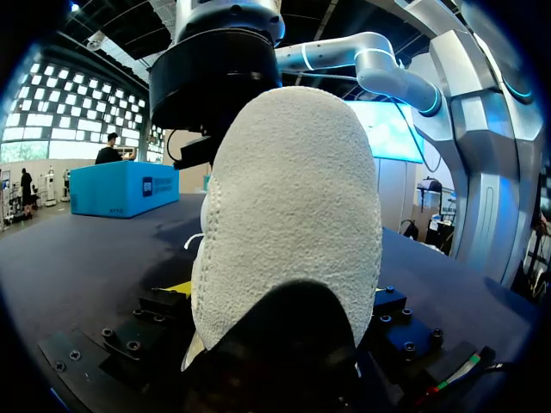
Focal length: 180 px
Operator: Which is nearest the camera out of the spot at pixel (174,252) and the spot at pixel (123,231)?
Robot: the spot at pixel (174,252)
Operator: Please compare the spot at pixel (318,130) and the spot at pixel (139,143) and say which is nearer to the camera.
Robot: the spot at pixel (318,130)
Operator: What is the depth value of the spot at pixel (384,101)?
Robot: 1439mm
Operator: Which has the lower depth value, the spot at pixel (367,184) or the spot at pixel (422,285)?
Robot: the spot at pixel (367,184)
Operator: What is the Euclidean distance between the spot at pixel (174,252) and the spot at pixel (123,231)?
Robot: 159mm
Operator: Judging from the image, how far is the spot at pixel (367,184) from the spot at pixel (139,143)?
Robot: 7067mm
